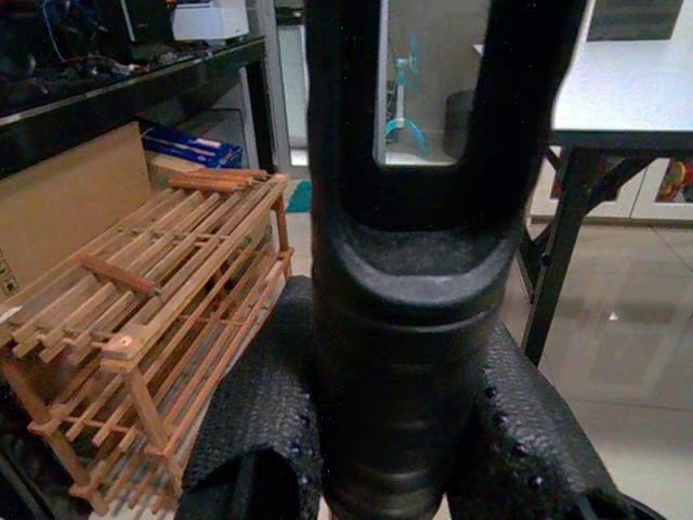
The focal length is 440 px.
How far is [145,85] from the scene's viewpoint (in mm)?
958

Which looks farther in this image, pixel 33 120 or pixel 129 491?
pixel 129 491

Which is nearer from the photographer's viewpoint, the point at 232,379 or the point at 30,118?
the point at 232,379

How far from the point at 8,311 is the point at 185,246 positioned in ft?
0.89

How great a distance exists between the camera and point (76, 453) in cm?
75.7

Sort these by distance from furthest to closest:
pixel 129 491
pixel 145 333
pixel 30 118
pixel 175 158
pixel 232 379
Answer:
pixel 175 158 → pixel 129 491 → pixel 30 118 → pixel 145 333 → pixel 232 379

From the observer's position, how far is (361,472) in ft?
0.21

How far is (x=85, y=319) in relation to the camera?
24.35 inches

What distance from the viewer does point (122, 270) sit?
26.30 inches

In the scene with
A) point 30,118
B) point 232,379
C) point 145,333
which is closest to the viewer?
point 232,379

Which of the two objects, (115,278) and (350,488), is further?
(115,278)

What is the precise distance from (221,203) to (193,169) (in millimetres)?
223

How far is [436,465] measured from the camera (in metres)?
0.06

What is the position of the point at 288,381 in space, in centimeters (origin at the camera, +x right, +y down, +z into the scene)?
(-0.8, 1.7, 6.1)

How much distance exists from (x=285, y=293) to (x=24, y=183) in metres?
0.81

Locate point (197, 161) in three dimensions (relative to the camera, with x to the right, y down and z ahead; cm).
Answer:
(-39.3, -25.4, 114.7)

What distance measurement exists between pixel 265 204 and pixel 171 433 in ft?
1.57

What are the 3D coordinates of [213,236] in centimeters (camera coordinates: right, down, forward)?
(-24.0, -3.8, 78.9)

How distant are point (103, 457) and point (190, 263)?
43.0 centimetres

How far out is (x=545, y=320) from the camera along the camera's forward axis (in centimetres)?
65.0

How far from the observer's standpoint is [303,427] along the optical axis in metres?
0.06

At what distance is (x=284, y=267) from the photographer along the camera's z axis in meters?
1.09

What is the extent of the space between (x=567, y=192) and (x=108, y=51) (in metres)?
0.95
